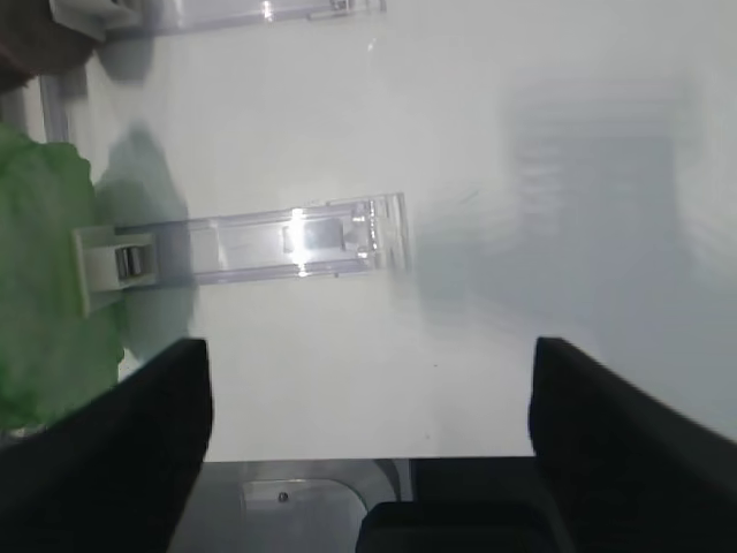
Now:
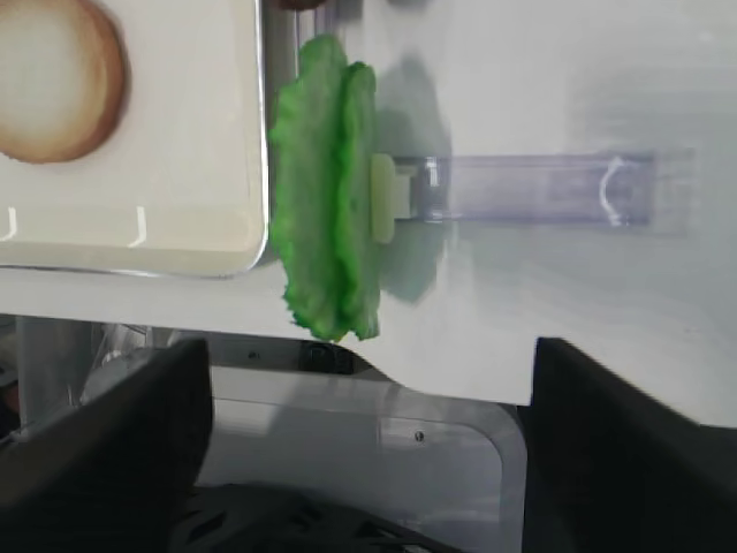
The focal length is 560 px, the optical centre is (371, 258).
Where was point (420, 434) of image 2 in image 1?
[284, 495]
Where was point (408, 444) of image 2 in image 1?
[273, 507]
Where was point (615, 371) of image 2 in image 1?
[371, 415]
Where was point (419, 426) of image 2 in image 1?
[282, 487]
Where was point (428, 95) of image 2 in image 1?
[159, 164]
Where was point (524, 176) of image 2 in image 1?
[259, 235]
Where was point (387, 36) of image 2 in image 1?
[112, 111]
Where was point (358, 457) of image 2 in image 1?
[225, 529]
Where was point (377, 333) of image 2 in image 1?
hidden
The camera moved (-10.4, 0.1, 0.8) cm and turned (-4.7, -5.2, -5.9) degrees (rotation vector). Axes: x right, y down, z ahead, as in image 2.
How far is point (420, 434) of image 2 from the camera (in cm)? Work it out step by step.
Same point in image 1: (284, 495)
Lens distortion: small
With the camera's turn undone = (284, 495) rotated by (4.7, 5.2, 5.9) degrees = (317, 433)
Parallax in x = 317 - 420 = -103 px
Pixels from centre = 317 - 371 = -54 px
Depth = (focal length * move right - pixels from centre * move ahead) / parallax = (560 * (-10.4) - (-54) * 0.8) / (-103) = (-5824 - (-43.2)) / (-103) = -5780.8 / (-103) = 56.1 cm
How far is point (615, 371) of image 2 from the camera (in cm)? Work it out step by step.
Same point in image 1: (371, 415)
Lens distortion: small
With the camera's turn undone = (371, 415) rotated by (4.7, 5.2, 5.9) degrees = (408, 369)
Parallax in x = 408 - 615 = -207 px
Pixels from centre = 408 - 371 = 37 px
Depth = (focal length * move right - pixels from centre * move ahead) / parallax = (560 * (-10.4) - 37 * 0.8) / (-207) = (-5824 - 29.6) / (-207) = -5853.6 / (-207) = 28.3 cm
